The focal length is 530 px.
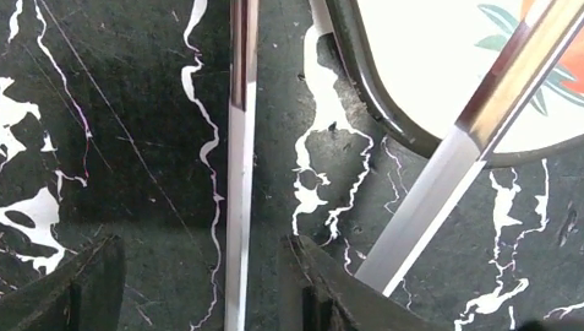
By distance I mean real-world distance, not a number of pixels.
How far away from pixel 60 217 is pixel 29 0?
67mm

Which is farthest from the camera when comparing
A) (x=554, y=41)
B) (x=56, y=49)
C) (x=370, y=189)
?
(x=370, y=189)

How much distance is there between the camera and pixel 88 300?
10.6 centimetres

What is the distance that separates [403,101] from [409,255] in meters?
0.04

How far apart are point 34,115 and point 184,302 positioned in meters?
0.08

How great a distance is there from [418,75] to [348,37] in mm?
26

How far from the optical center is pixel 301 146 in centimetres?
16.5

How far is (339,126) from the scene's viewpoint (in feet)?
0.54

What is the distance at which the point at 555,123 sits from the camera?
0.512ft

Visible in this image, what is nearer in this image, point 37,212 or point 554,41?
point 554,41

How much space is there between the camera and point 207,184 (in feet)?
0.55

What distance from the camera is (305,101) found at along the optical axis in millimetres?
159

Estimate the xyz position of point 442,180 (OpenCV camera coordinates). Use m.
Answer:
(0.038, 0.004, 0.140)

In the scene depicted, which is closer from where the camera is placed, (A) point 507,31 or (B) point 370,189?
(A) point 507,31

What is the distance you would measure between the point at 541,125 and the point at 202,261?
0.11 meters

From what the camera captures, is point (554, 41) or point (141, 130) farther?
point (141, 130)

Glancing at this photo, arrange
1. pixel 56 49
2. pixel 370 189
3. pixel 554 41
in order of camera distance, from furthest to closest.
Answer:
pixel 370 189
pixel 56 49
pixel 554 41

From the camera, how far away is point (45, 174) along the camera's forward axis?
0.518ft

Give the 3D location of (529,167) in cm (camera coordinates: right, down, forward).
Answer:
(7.5, 0.1, 17.8)

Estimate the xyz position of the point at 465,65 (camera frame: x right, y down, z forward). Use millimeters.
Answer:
(48, -28, 155)

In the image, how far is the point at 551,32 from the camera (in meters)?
0.12

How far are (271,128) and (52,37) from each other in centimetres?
6.8

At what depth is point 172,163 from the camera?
162mm
